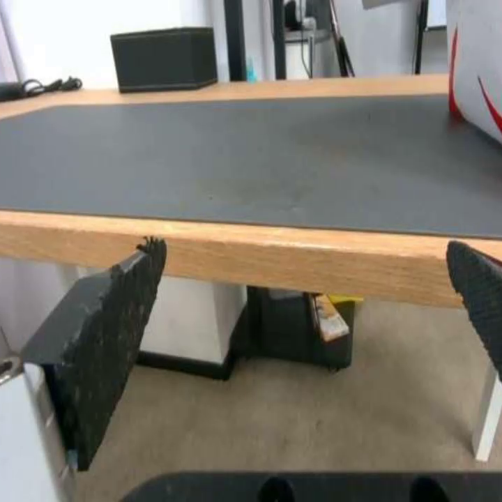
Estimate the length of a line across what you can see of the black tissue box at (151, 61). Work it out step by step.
Real size ≈ 22.4 cm
Edges: (115, 64), (215, 56)
Size in pixels = √((215 - 115)² + (64 - 56)²) = 100 px
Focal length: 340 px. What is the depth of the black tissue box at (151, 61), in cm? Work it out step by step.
Depth = focal length · real size / size in pixels = 340 · 22.4 / 100 = 76.2 cm
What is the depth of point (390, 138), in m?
0.372
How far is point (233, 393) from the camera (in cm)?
115.4
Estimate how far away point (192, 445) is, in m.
1.023
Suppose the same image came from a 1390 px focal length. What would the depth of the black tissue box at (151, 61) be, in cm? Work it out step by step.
Depth = focal length · real size / size in pixels = 1390 · 22.4 / 100 = 311.4 cm
